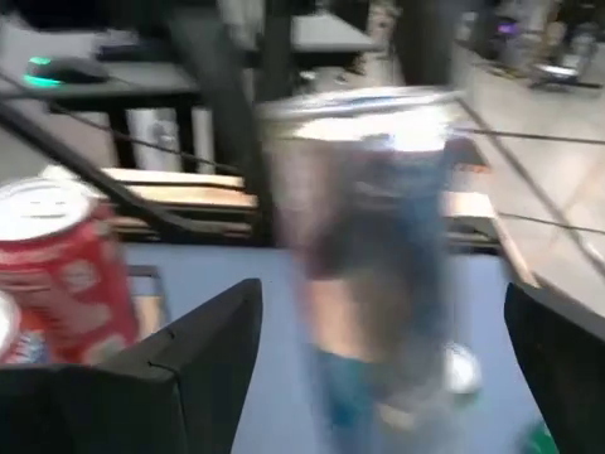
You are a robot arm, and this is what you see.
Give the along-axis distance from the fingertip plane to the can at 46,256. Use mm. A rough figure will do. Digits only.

87

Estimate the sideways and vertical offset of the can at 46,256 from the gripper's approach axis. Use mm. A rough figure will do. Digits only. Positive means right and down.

(-165, 27)

